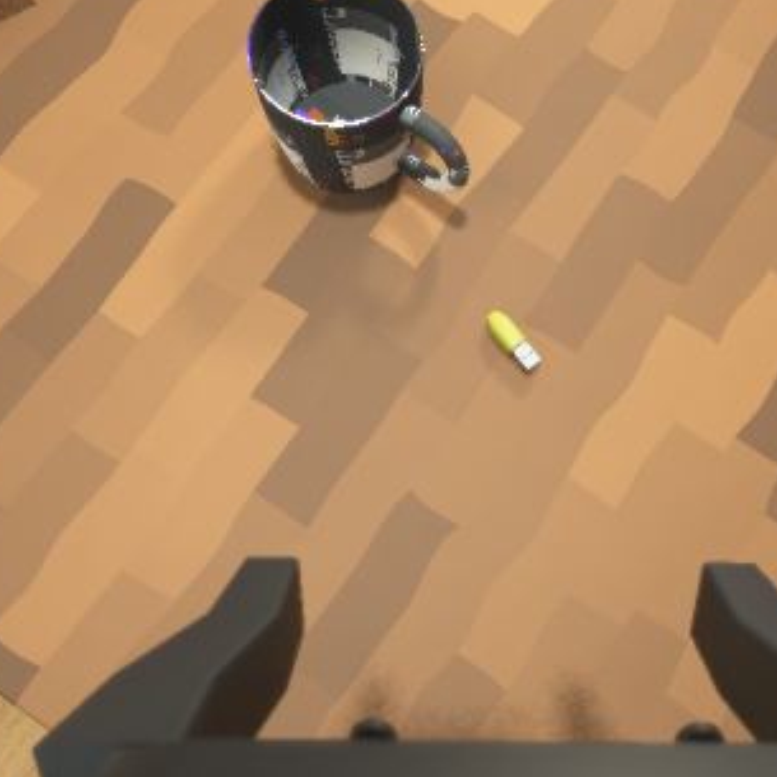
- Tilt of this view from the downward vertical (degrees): 17
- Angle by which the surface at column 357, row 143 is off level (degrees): 89
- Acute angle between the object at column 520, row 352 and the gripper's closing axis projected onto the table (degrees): 51
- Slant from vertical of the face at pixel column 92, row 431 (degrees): 90
